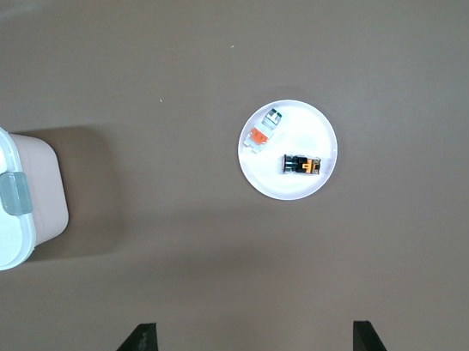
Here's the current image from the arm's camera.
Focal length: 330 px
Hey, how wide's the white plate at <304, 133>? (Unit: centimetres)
18
